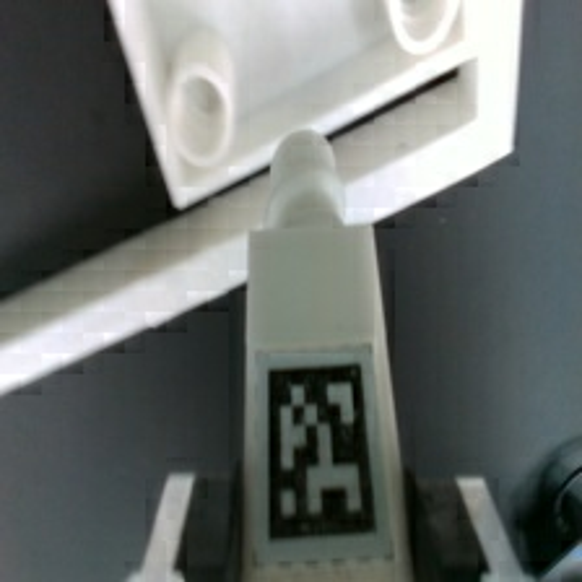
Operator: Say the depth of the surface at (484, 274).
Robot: Roughly 31.6 cm from the viewpoint.
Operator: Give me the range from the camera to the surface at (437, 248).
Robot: About 30.2 cm.
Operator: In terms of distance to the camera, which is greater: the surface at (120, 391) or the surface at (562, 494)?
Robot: Farther: the surface at (562, 494)
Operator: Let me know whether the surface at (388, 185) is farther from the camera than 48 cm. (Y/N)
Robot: N
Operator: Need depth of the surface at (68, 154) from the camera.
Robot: 24.7 cm.
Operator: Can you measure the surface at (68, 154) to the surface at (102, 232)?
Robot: Estimated: 3.4 cm.
